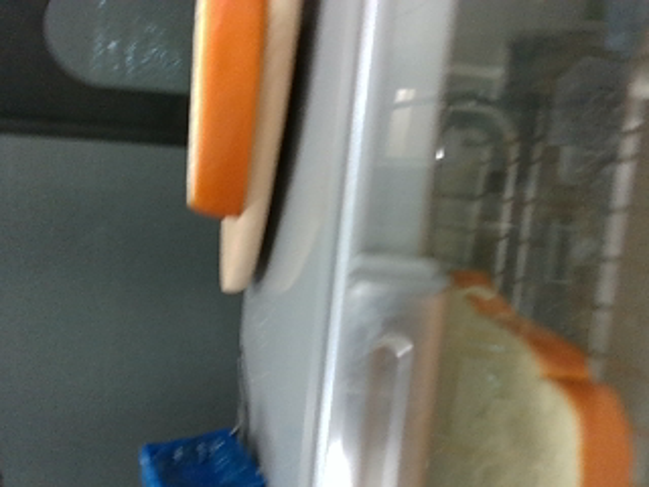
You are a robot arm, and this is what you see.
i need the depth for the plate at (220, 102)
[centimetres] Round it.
21

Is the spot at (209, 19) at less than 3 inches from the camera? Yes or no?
no

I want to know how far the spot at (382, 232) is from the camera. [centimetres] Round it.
17

